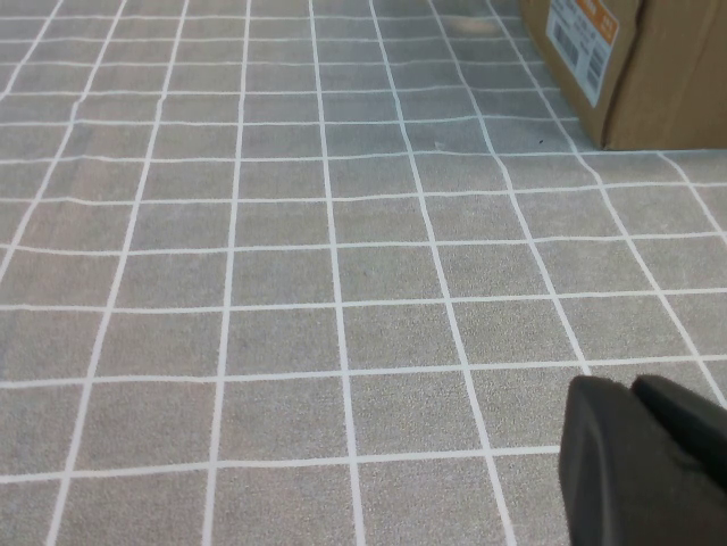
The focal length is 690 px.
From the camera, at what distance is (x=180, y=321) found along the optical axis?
0.289 metres

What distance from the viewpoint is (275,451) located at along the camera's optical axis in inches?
9.63

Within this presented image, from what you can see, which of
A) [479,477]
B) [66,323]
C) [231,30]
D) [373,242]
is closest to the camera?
[479,477]

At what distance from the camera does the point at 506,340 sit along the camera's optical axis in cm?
28.7

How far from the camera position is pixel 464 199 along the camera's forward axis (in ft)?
1.179

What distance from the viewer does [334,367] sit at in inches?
10.76

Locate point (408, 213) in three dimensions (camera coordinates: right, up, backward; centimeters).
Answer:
(2.5, 3.8, -35.0)

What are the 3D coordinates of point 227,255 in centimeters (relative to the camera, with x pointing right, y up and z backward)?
(-6.1, 1.5, -32.1)

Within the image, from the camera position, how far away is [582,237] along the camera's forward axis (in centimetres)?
34.0

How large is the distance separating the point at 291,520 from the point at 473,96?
309 millimetres

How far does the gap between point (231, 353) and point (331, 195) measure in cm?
11.7

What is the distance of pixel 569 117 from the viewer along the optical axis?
42.6 cm

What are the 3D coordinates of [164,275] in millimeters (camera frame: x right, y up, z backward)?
(-87, 6, -309)

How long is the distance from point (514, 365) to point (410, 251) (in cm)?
7.9

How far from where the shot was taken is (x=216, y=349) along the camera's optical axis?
10.96 inches

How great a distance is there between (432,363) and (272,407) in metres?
0.066

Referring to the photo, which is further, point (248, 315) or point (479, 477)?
point (248, 315)

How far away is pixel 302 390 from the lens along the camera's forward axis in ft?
0.869

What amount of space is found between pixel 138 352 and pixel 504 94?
290mm

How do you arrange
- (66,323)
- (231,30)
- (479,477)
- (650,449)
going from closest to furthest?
(650,449) → (479,477) → (66,323) → (231,30)

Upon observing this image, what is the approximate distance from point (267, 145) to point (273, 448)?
203 millimetres

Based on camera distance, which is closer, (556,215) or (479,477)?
(479,477)

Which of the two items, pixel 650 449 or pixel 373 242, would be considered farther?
pixel 373 242
